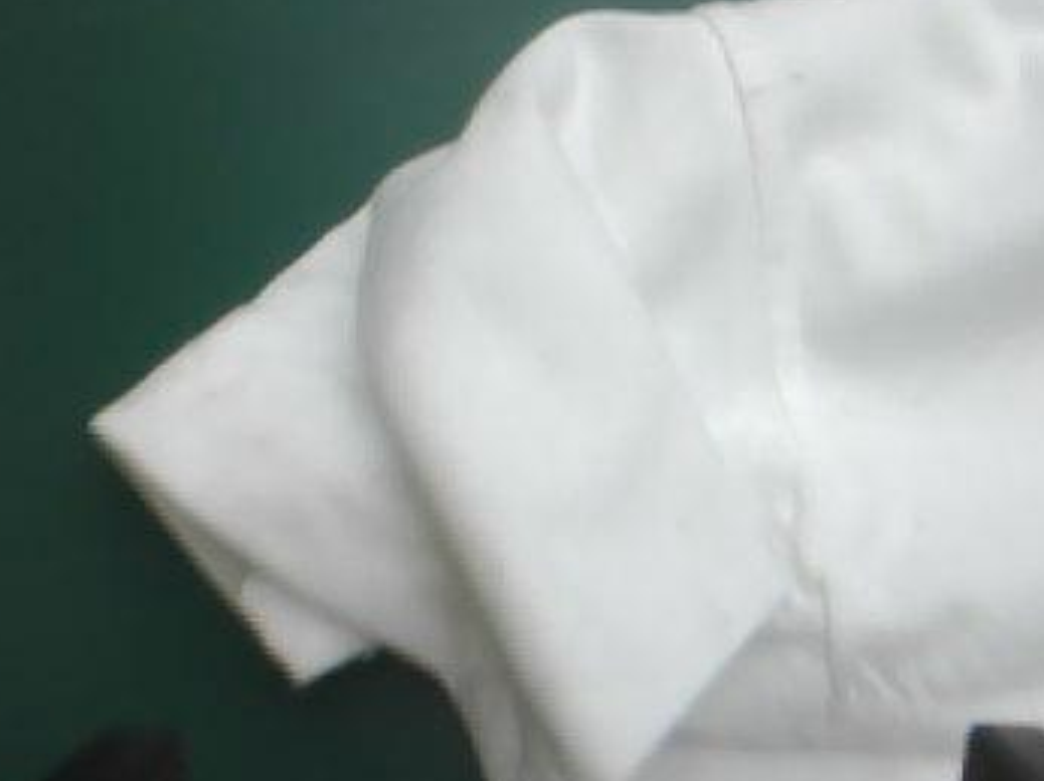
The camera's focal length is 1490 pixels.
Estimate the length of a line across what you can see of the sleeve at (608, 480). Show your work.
Actual size ≈ 9.6 cm
Edge pixels: (369, 202), (743, 637)
Apparent size = √((743 − 369)² + (637 − 202)²) = 574 px
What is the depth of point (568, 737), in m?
0.216
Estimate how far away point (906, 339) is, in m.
0.253
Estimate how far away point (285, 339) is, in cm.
24.3
